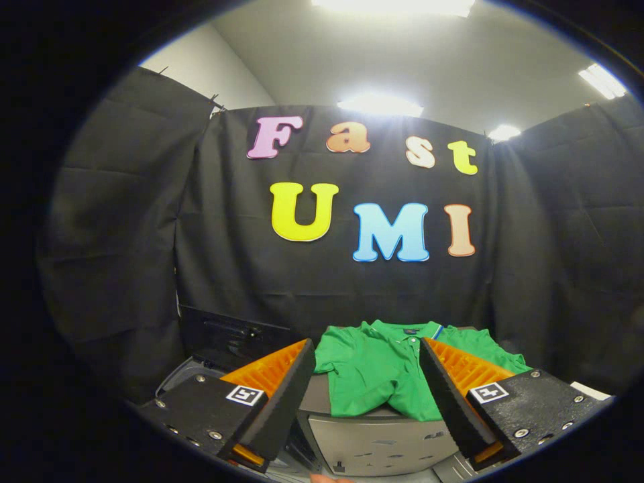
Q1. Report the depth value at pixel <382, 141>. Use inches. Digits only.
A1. 40.2

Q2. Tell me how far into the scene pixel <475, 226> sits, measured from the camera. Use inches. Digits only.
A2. 35.9

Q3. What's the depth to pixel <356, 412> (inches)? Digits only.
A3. 7.0

